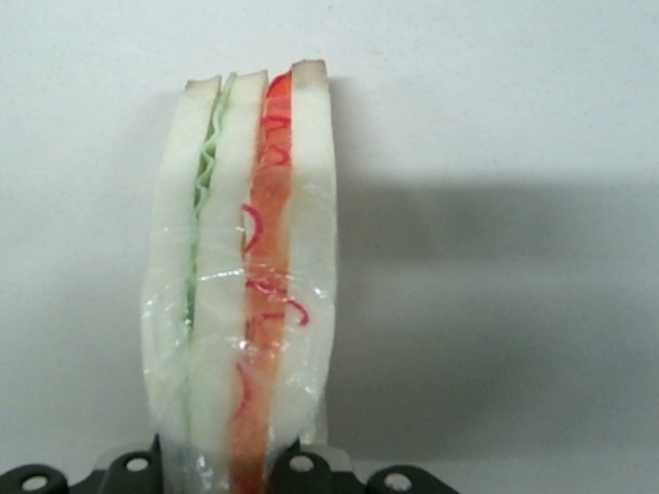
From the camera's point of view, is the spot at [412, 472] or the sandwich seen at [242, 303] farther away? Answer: the sandwich seen at [242, 303]
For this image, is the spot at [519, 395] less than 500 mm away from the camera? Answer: yes
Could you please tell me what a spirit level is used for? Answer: A spirit level is used to check whether a surface is perfectly horizontal or vertical.
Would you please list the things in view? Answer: A wrapped sandwich, black gripper fingers and a pale surface.
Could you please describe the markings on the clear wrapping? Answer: The clear wrapping has thin, curved red or pink marks on it.
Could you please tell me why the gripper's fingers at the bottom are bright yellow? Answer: They're actually black, not yellow.
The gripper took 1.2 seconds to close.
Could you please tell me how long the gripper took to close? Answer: The gripper took 1.2 seconds to close.
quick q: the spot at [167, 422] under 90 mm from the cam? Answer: no
